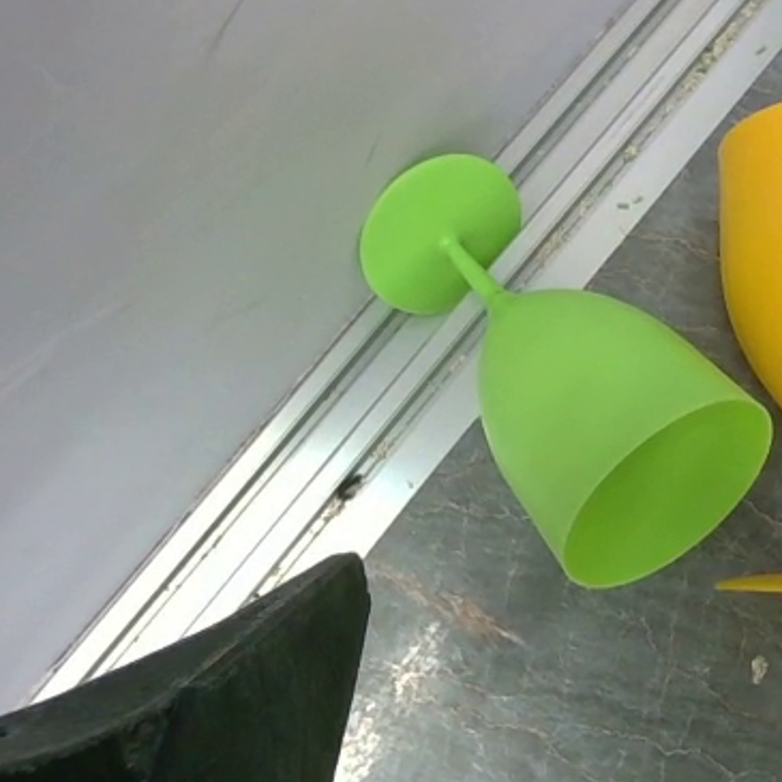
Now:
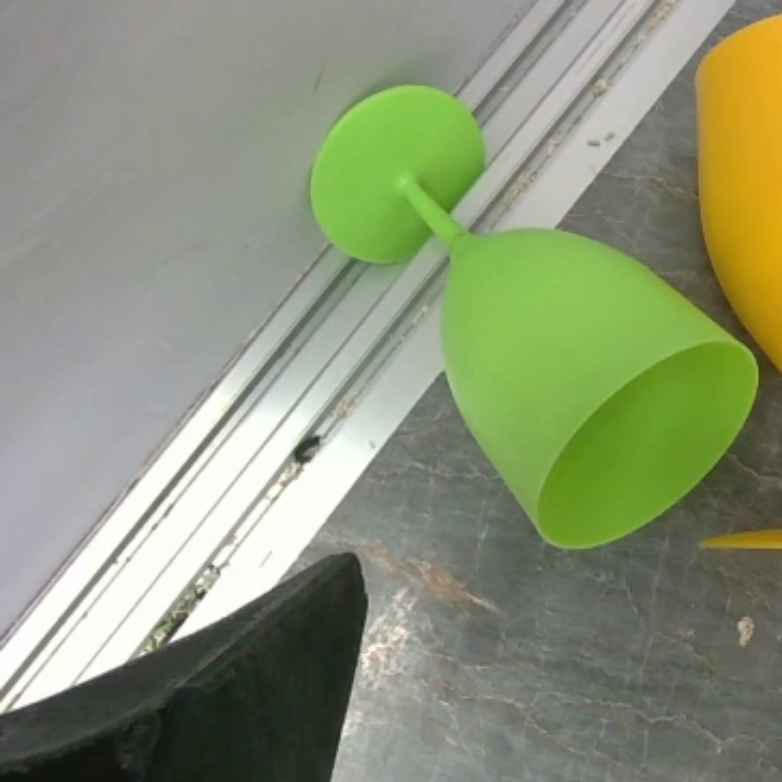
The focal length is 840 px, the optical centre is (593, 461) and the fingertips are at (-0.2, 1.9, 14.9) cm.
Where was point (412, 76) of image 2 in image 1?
[457, 144]
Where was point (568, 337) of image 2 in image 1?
[596, 392]
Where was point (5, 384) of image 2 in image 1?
[84, 425]
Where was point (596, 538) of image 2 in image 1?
[618, 578]
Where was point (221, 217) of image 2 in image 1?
[280, 274]
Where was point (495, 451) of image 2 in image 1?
[525, 493]
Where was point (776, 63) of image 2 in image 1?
out of view
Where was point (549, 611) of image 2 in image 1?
[573, 646]
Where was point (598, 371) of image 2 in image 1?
[623, 423]
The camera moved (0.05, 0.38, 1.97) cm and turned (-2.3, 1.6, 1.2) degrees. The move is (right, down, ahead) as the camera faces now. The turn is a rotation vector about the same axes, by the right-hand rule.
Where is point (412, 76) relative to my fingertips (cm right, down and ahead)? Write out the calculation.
Same point in image 1: (457, 144)
Lens distortion: small, but there's too little parallax to triangulate reliably
Depth by eye ≈ 32.5 cm
Right of the camera ≈ -7.1 cm
Down from the camera ≈ -15.1 cm
From the fingertips = (right, down, depth) - fingertips = (-7.1, -15.1, 32.5) - (-0.2, 1.9, 14.9) = (-6.9, -17.0, 17.6) cm
Would the fingertips close on that exact spot? no
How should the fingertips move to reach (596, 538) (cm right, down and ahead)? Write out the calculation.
Same point in image 1: (618, 578)
Lens distortion: small
With the camera's turn undone = (618, 578) rotated by (2.3, -1.6, -1.2) degrees = (597, 543)
Parallax in y = 543 - 538 = 5 px, too small to triangulate
Depth by eye ≈ 27.5 cm
Right of the camera = (x - centre x) × depth / focal length = (596 - 593) × 27.5 / 840 = 0.1 cm
Down from the camera = (y - centre y) × depth / focal length = (538 - 461) × 27.5 / 840 = 2.5 cm
From the fingertips = (right, down, depth) - fingertips = (0.1, 2.5, 27.5) - (-0.2, 1.9, 14.9) = (0.3, 0.6, 12.6) cm
Would the fingertips close on that exact spot? no
